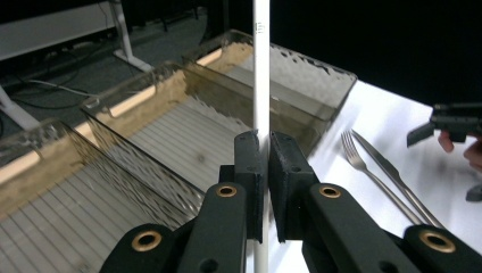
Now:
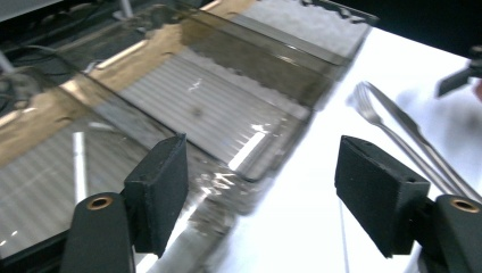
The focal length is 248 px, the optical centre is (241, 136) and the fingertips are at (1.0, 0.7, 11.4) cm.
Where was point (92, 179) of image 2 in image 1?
[107, 222]
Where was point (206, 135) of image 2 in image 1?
[210, 181]
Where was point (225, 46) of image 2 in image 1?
[226, 97]
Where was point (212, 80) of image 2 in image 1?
[214, 127]
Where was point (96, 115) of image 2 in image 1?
[108, 160]
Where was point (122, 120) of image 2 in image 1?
[133, 165]
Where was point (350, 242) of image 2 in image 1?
out of view
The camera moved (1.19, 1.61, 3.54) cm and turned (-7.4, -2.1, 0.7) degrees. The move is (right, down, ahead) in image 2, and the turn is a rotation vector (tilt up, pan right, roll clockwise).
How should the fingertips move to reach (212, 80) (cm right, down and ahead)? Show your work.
Match in image 1: (214, 127)
Lens distortion: small
With the camera's turn undone = (214, 127) rotated by (7.4, 2.1, -0.7) degrees = (223, 95)
Parallax in y = 95 - 80 = 15 px
Pixels from centre = 95 - 136 = -41 px
Depth = (focal length * move down - pixels from centre * move ahead) / parallax = (248 * 1.61 - (-41) * 3.54) / 15 = (399.28 - (-145.14)) / 15 = 544.42 / 15 = 36.3 cm
Right of the camera = (x - centre x) * depth / focal length = (212 - 241) * 36.3 / 248 = -4.2 cm
Down from the camera = (y - centre y) * depth / focal length = (80 - 136) * 36.3 / 248 = -8.2 cm
Offset = (right, down, depth) - fingertips = (-4.2, -8.2, 36.3) - (1.0, 0.7, 11.4) = (-5.2, -8.9, 24.9) cm
Between the fingers? no
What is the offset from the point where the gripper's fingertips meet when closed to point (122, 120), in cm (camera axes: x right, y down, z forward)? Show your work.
Match in image 1: (133, 165)
Lens distortion: small
With the camera's turn undone = (133, 165) rotated by (7.4, 2.1, -0.7) degrees = (145, 134)
Parallax in x = 145 - 122 = 23 px
Pixels from centre = 145 - 241 = -96 px
Depth = (focal length * move right - pixels from centre * move ahead) / parallax = (248 * 1.19 - (-96) * 3.54) / 23 = (295.12 - (-339.84)) / 23 = 634.96 / 23 = 27.6 cm
Right of the camera = (x - centre x) * depth / focal length = (122 - 241) * 27.6 / 248 = -13.2 cm
Down from the camera = (y - centre y) * depth / focal length = (120 - 136) * 27.6 / 248 = -1.8 cm
Offset = (right, down, depth) - fingertips = (-13.2, -1.8, 27.6) - (1.0, 0.7, 11.4) = (-14.2, -2.5, 16.2) cm
Between the fingers? no
